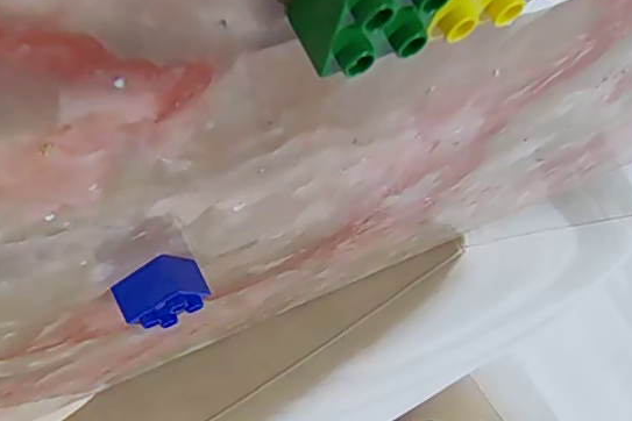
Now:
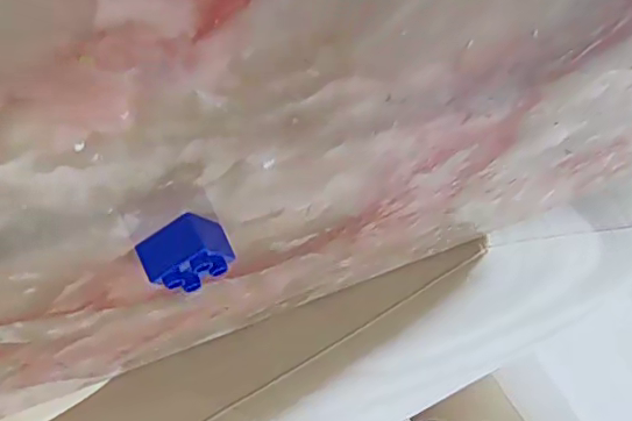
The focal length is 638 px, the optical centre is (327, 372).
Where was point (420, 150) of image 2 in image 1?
[391, 176]
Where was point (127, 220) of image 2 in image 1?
[101, 268]
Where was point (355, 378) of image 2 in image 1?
[338, 383]
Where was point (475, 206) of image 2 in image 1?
[450, 213]
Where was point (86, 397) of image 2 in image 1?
[74, 411]
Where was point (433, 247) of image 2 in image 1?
[410, 250]
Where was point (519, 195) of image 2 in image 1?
[494, 200]
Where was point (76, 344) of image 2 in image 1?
[58, 372]
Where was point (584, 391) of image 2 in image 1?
[561, 387]
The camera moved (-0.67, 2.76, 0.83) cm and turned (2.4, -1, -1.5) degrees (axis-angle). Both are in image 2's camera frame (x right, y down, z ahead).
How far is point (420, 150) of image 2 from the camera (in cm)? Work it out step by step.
Match in image 1: (391, 176)
Lens distortion: small
With the camera's turn undone = (391, 176) rotated by (-2.4, 1, 1.5) degrees = (406, 206)
Shift in y = 206 - 150 = 56 px
Pixels from centre = 206 - 372 = -166 px
Depth = (focal length * move down - pixels from centre * move ahead) / shift = (638 * 2.76 - (-166) * 0.83) / 56 = (1760.88 - (-137.78)) / 56 = 1898.66 / 56 = 33.9 cm
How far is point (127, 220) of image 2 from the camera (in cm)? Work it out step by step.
Match in image 1: (101, 268)
Lens distortion: small
With the camera's turn undone = (101, 268) rotated by (-2.4, 1, 1.5) degrees = (117, 290)
Shift in y = 290 - 220 = 70 px
Pixels from centre = 290 - 372 = -82 px
Depth = (focal length * move down - pixels from centre * move ahead) / shift = (638 * 2.76 - (-82) * 0.83) / 70 = (1760.88 - (-68.06)) / 70 = 1828.94 / 70 = 26.1 cm
